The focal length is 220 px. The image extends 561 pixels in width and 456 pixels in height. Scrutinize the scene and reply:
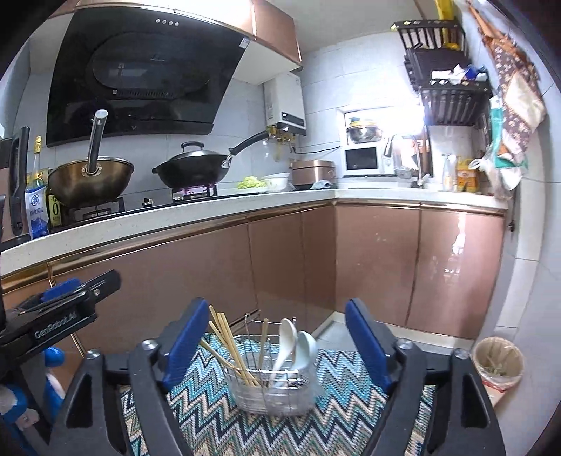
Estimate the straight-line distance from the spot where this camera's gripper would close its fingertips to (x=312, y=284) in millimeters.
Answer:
904

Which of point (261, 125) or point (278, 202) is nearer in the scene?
point (278, 202)

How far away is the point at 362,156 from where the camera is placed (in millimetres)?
1400

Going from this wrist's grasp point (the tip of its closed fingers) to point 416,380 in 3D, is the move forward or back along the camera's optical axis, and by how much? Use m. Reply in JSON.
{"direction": "back", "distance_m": 0.072}

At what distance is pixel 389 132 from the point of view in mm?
1256

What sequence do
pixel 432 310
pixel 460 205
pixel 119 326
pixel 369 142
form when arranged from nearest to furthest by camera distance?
pixel 119 326 < pixel 460 205 < pixel 432 310 < pixel 369 142

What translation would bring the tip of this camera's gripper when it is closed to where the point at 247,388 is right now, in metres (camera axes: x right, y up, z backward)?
(-0.045, -0.178, -0.139)

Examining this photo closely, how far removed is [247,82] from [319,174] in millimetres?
876

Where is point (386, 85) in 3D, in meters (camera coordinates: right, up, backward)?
(0.811, 1.182, -1.128)

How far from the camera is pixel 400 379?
6.1 cm

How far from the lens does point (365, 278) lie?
1067 mm

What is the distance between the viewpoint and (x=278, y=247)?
0.782m

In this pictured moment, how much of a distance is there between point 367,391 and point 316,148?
1.712 meters

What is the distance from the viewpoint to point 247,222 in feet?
2.143

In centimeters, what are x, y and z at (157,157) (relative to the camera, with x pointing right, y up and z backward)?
(-59.9, 43.4, -89.8)

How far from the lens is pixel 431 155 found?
3.574 feet

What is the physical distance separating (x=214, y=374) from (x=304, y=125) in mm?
1703

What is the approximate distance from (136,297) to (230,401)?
0.997 ft

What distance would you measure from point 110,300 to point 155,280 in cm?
12.4

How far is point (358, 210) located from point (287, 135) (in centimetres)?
90.6

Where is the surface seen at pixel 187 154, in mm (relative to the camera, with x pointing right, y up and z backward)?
(-326, 326, -690)

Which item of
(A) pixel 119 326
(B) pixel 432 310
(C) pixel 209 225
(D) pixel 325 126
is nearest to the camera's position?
(A) pixel 119 326

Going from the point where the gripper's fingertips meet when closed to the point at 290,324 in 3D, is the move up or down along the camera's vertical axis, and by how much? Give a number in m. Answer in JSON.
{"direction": "down", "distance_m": 0.077}

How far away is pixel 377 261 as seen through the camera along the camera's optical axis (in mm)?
1005

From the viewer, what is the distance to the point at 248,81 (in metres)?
1.212

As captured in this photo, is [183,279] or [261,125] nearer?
[183,279]

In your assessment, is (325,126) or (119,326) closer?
(119,326)
